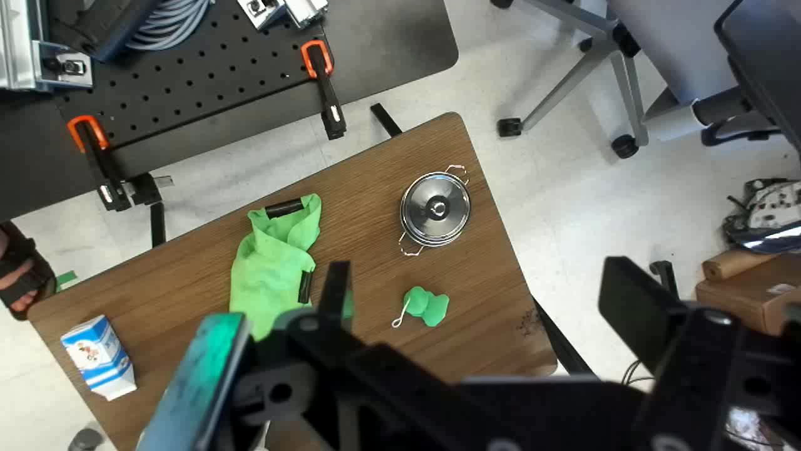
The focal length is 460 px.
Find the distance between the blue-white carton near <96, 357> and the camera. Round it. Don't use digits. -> twenty-three inches
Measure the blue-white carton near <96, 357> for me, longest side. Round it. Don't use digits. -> four inches
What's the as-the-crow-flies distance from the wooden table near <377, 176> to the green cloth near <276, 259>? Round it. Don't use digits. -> seven inches
